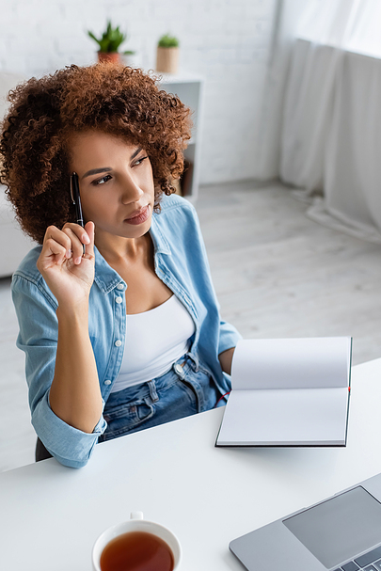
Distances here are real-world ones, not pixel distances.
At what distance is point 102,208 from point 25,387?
122 cm

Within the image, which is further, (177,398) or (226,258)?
(226,258)

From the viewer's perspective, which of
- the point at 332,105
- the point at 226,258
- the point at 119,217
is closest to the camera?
the point at 119,217

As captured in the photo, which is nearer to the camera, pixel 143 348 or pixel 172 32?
pixel 143 348

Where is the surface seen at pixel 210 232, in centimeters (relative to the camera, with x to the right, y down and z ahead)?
(11, -28, 327)

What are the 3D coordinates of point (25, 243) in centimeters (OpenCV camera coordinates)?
(-69, -18, 256)

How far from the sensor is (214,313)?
1.25 meters

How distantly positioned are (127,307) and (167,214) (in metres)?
0.25

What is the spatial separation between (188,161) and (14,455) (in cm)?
208

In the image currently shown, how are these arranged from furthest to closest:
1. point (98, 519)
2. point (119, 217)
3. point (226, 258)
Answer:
point (226, 258) > point (119, 217) > point (98, 519)

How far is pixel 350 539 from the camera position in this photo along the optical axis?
735 millimetres

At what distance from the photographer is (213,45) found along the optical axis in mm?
3576

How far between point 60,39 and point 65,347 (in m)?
2.68

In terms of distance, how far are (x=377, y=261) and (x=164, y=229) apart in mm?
2066

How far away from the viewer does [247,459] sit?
0.86m

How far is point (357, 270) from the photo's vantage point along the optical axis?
2967 mm

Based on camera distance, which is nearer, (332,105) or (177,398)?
(177,398)

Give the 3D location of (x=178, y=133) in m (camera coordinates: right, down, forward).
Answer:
(-0.02, -0.28, 1.13)

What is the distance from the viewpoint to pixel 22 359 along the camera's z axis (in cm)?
218

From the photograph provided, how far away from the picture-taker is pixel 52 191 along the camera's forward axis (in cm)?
103

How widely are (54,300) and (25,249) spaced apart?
5.54 feet

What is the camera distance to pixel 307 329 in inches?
97.1

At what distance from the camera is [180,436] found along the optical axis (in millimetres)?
897
